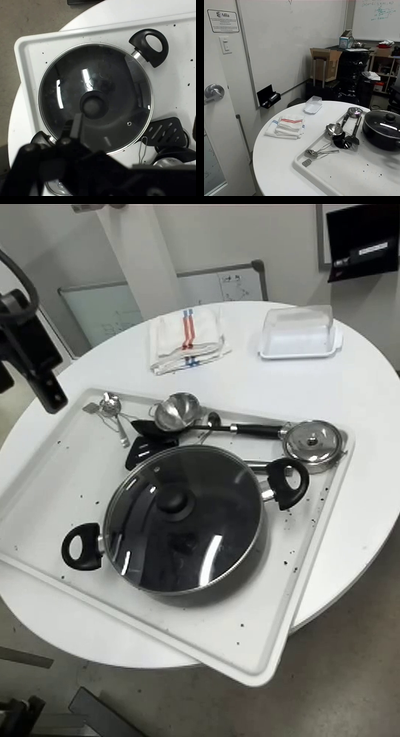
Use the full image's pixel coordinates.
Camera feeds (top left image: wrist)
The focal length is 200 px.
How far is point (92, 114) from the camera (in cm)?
38.1
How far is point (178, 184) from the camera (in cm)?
8.8
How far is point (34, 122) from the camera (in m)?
0.554
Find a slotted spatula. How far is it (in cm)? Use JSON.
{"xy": [168, 132], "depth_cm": 49.9}
